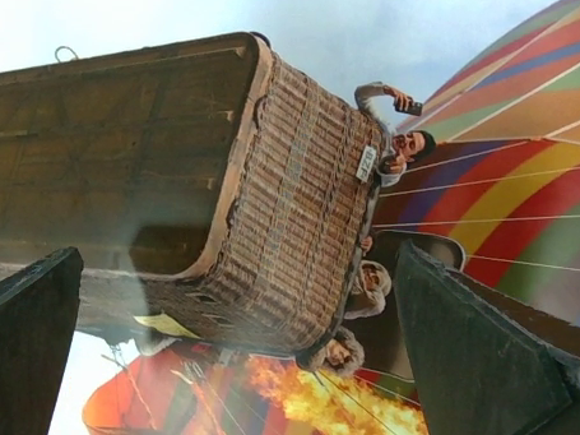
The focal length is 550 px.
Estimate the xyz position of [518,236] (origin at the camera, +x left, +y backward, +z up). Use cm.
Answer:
(-5.9, -15.0, -0.5)

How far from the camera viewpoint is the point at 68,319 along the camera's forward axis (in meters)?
0.134

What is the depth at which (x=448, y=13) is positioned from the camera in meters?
0.150

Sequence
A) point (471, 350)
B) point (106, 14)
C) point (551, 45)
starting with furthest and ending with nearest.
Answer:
point (106, 14), point (551, 45), point (471, 350)

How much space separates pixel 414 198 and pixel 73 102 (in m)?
0.106

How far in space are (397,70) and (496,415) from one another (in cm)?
9.4

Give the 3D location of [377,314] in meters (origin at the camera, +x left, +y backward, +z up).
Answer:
(-0.024, -0.159, -0.027)

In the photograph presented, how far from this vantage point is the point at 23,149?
0.166 metres

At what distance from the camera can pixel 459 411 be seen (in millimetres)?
109

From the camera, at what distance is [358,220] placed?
157 millimetres

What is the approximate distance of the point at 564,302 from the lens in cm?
14.9

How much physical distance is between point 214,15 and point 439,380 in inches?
4.57

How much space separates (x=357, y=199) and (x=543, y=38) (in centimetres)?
6.3

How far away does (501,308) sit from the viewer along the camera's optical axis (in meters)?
0.102

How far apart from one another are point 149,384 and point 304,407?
4.9 centimetres

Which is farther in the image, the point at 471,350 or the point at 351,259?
the point at 351,259

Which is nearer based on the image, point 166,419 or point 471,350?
point 471,350

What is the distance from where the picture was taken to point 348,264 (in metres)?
0.157

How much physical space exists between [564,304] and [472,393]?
0.197 ft

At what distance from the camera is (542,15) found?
0.478 feet

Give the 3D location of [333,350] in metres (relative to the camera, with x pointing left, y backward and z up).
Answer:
(-0.012, -0.161, -0.038)

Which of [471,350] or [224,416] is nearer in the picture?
[471,350]

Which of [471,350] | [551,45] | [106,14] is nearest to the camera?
[471,350]
